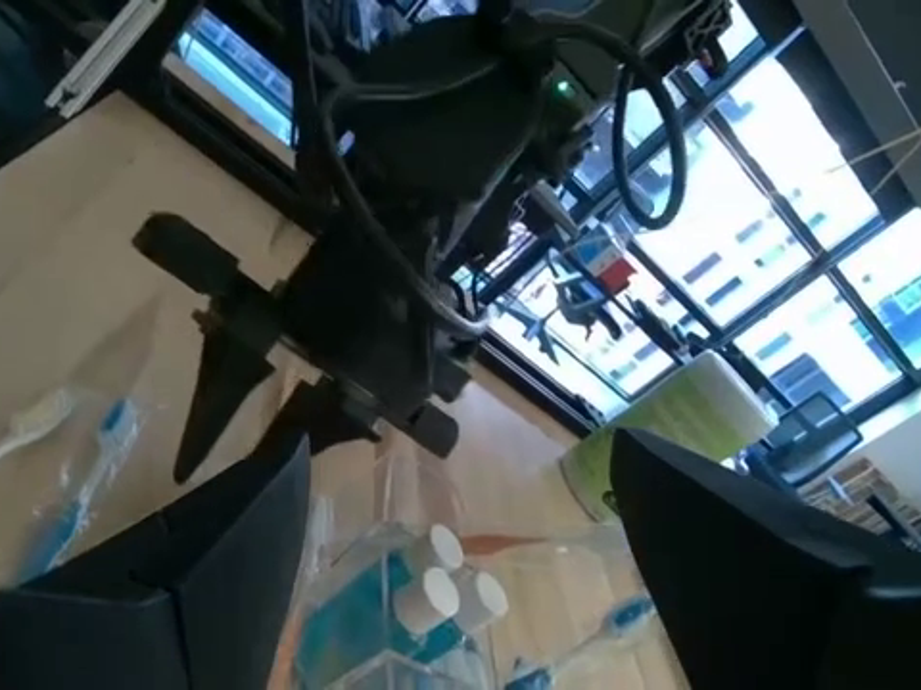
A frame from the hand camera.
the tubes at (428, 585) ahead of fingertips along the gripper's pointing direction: 11.6 cm
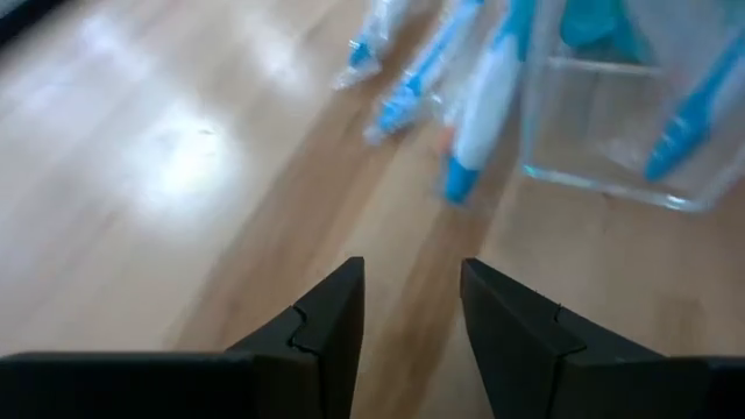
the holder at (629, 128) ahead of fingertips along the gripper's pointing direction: 3.7 cm
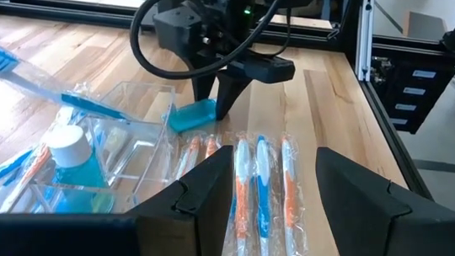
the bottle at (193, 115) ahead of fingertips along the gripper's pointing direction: 21.9 cm
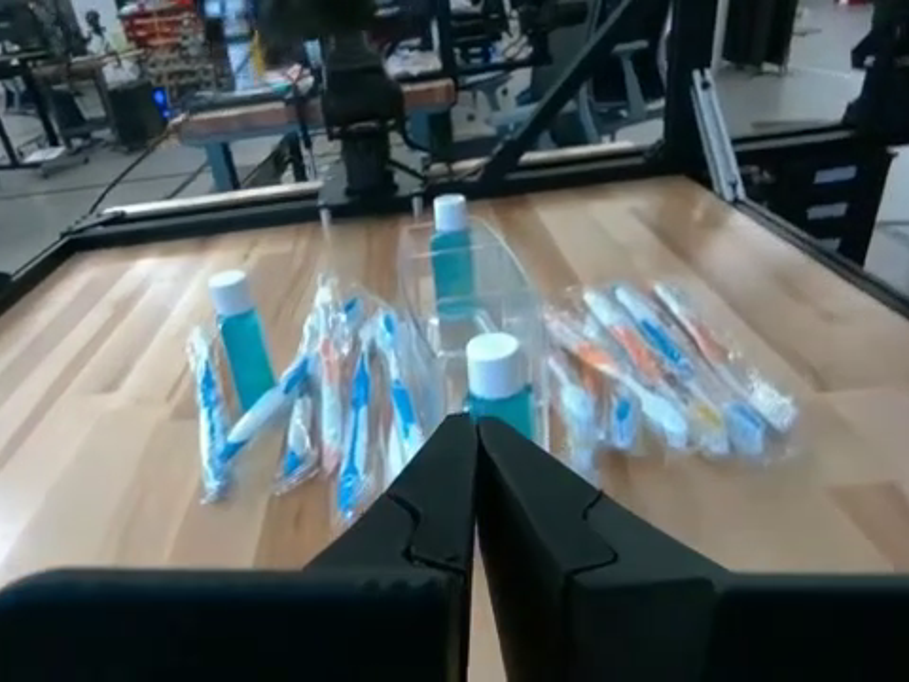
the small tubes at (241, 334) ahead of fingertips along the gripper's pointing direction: 25.1 cm
